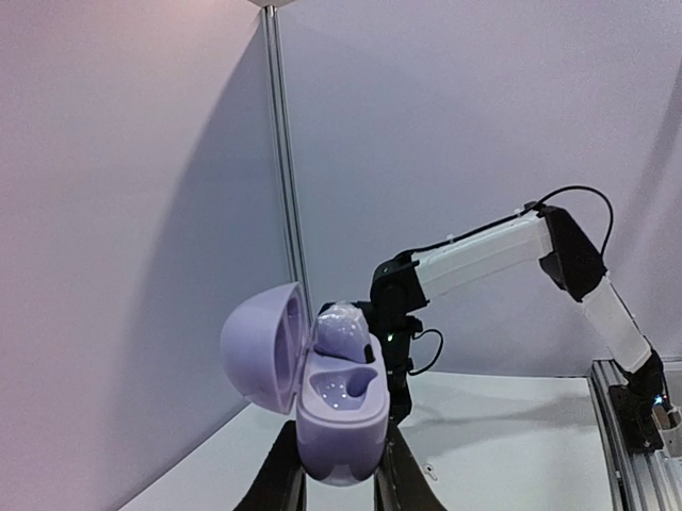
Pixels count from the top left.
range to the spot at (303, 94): 84 centimetres
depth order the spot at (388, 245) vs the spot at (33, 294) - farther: The spot at (388, 245)
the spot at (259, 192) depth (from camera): 82 centimetres
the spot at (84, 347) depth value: 42 centimetres
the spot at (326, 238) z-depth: 90 centimetres
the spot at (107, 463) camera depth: 42 centimetres
